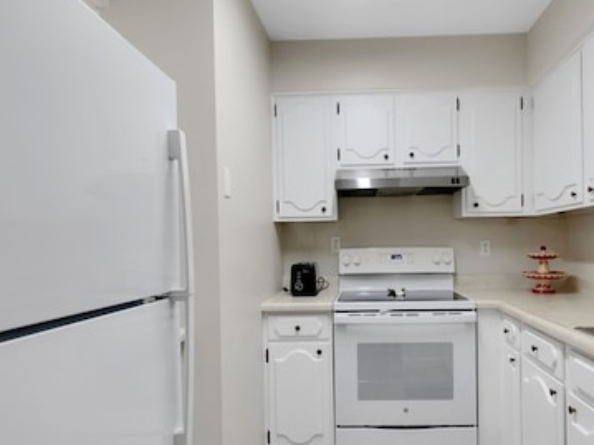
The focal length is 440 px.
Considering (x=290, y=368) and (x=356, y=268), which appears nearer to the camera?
(x=290, y=368)

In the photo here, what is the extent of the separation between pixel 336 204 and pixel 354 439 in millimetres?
1435

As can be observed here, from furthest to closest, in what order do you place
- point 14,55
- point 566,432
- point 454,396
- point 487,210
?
point 487,210 > point 454,396 > point 566,432 > point 14,55

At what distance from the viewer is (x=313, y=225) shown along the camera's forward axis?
313 centimetres

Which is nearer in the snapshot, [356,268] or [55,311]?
[55,311]

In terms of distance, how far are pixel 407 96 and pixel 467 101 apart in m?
0.38

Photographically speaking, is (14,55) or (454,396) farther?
(454,396)

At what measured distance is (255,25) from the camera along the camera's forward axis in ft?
8.76

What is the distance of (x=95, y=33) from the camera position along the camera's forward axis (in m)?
0.84

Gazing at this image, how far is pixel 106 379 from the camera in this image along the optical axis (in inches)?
32.3

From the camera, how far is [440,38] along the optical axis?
2871 millimetres

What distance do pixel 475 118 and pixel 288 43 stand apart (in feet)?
4.30

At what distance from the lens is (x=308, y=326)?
2454 millimetres

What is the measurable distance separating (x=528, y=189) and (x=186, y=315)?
236cm

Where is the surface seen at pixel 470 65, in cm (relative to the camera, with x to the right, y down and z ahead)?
(115, -103, 283)

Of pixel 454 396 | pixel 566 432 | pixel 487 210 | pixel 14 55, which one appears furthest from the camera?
pixel 487 210

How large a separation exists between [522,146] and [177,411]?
2524mm

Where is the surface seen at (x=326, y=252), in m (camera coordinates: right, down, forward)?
(0.23, 0.22, 3.11)

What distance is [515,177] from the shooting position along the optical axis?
2.68m

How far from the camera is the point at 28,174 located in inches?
26.2

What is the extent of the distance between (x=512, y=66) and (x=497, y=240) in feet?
3.77

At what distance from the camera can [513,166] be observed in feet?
8.82

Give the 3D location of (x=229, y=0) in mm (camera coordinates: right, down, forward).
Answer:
(-287, -1008, 2168)
